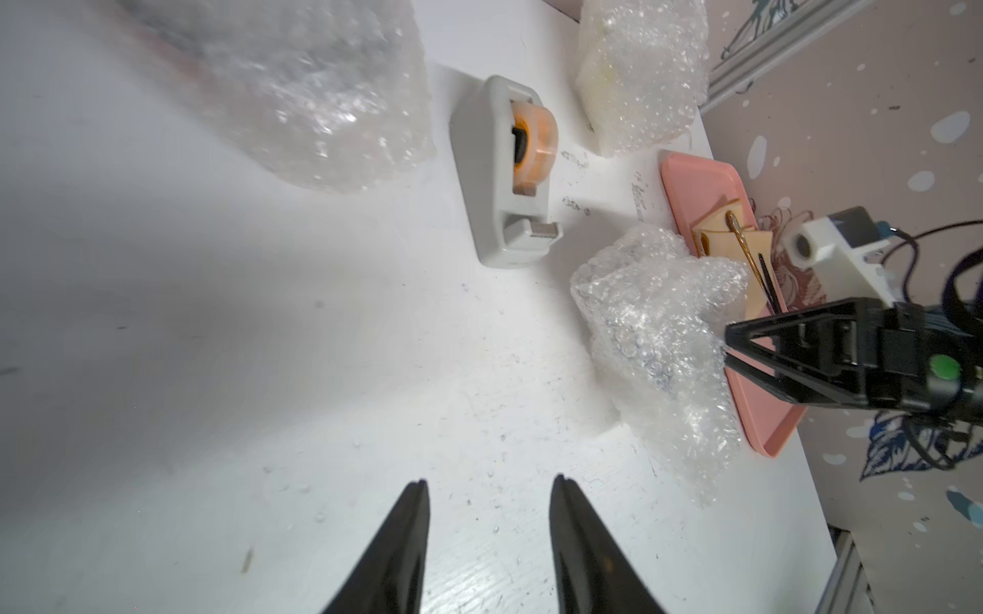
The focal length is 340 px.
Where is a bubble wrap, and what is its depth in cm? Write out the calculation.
Location: (643, 56)
Opposite edges: (575, 78), (708, 78)
Apparent span = 708 - 575 = 133 px
True span: about 13.2 cm
Depth = focal length * true span / apparent span = 340 * 13.2 / 133 = 33.7 cm
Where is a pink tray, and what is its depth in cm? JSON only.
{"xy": [701, 182], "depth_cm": 52.0}
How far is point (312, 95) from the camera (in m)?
0.127
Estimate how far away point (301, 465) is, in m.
0.158
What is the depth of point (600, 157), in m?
0.377
